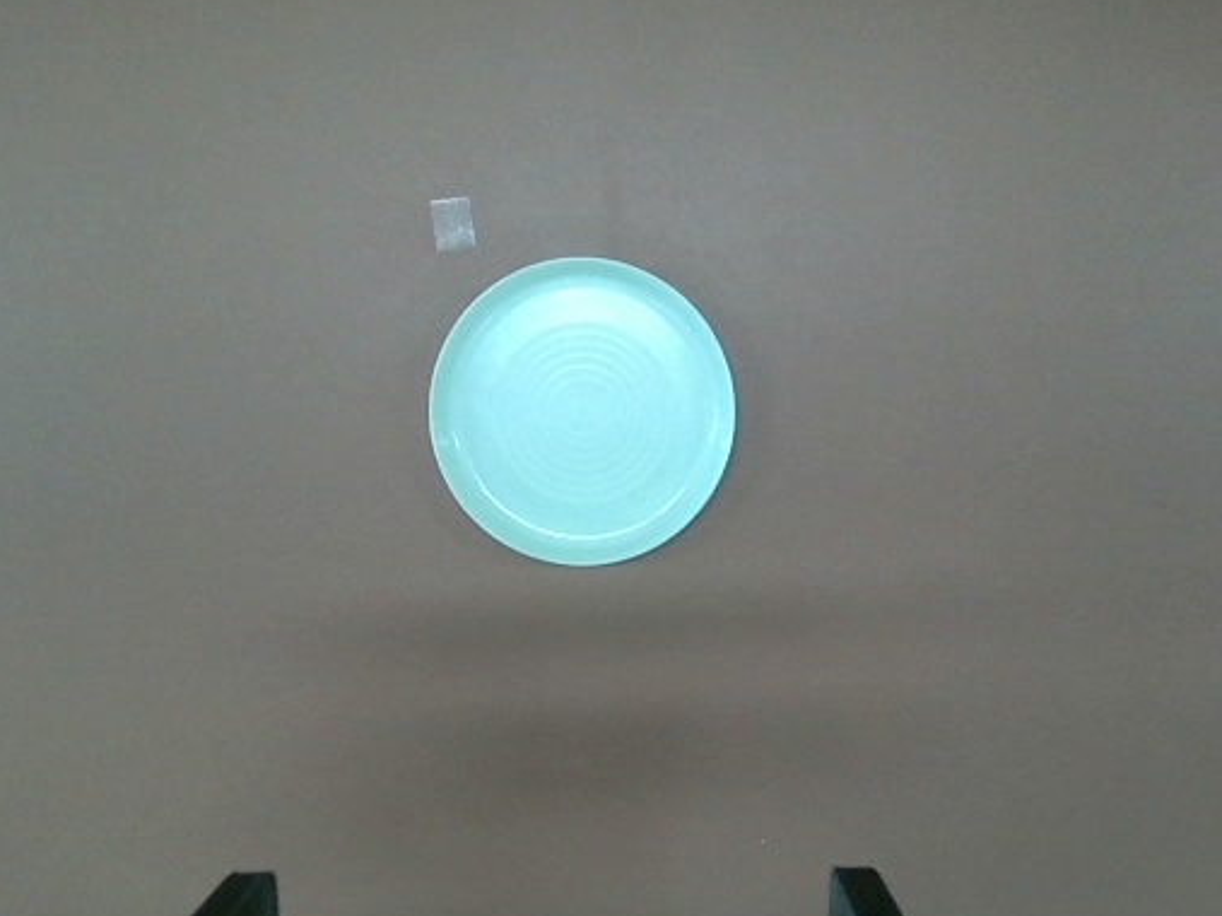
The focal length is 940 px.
Prompt: Would the green plate go between two walls 300 mm apart? Yes or no?
Response: Yes

Prompt: How much distance separates the camera from the small pale scrap? No need to be exact.
Response: 559 mm

Prompt: What distance is there between the green plate @ (584, 396) and the small pale scrap @ (449, 213)? No need to be exact.
Response: 136 mm

